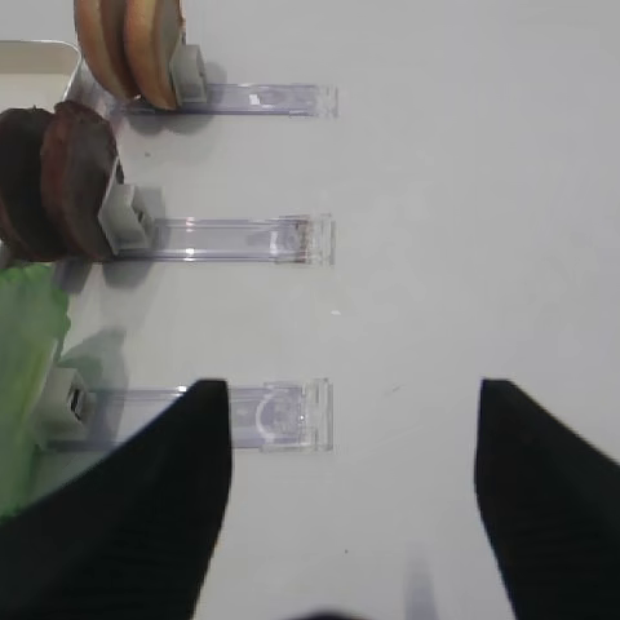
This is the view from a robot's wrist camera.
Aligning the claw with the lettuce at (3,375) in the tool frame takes 0.151 m left and 0.067 m down.
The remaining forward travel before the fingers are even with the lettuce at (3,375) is 0.138 m.
